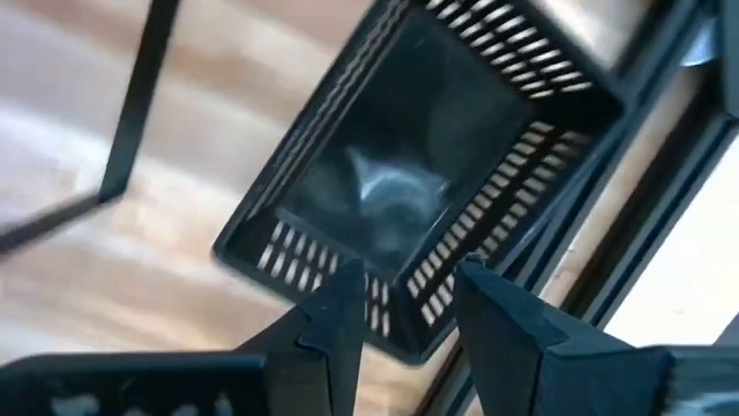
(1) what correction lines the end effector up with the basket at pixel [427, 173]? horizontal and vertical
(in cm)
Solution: Right: 1.8 centimetres, up: 0.0 centimetres.
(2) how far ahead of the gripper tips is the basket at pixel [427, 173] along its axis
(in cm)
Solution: 10.8 centimetres.
